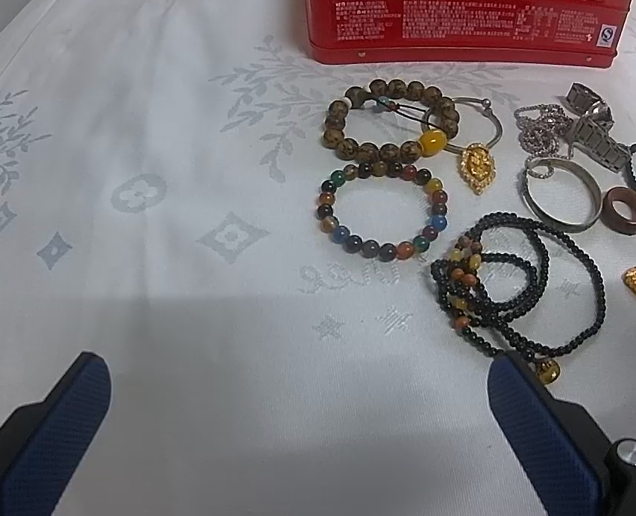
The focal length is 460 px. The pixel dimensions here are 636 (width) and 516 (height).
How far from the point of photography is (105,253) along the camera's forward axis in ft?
0.723

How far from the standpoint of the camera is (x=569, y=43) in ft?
0.909

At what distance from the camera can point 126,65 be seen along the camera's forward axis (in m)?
0.323

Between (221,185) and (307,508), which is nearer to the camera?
(307,508)

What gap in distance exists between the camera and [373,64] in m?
0.296

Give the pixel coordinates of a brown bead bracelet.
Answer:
(391,120)

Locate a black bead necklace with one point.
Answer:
[518,287]

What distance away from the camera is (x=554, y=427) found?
7.7cm

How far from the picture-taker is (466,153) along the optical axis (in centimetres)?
23.6

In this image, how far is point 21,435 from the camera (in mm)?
69

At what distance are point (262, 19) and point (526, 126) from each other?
229 millimetres

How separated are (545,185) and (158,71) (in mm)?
279

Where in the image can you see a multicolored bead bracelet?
(382,212)

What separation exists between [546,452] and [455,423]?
0.293ft

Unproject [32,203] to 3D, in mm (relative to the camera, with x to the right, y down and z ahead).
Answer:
(-179, -32, 247)

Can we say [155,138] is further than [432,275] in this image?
Yes

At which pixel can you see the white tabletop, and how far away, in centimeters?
[119,100], 29.6 centimeters

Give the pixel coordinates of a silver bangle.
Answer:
(561, 195)

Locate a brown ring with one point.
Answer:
(626, 212)

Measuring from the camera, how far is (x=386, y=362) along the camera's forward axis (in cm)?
18.1

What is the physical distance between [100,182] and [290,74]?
143mm

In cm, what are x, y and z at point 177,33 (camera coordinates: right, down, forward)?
(-11.9, -19.1, 34.4)

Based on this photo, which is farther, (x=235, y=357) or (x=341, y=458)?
(x=235, y=357)
